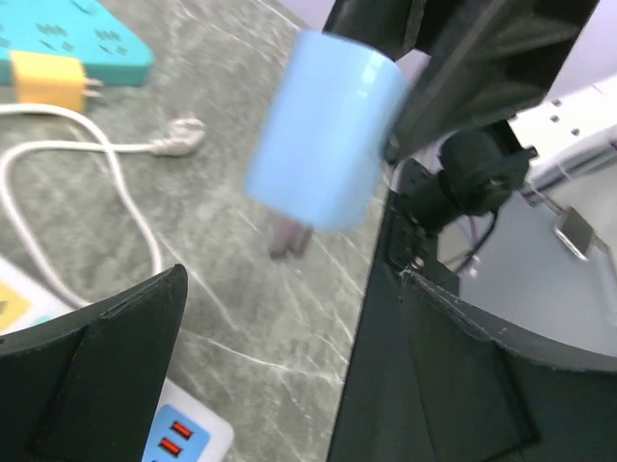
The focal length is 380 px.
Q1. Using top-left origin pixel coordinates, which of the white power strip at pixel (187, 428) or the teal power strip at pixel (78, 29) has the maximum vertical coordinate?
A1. The white power strip

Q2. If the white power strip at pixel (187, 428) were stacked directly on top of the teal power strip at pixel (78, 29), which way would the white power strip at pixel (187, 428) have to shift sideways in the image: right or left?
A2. Left

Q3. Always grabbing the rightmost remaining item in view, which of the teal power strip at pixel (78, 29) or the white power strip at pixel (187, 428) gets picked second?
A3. The teal power strip

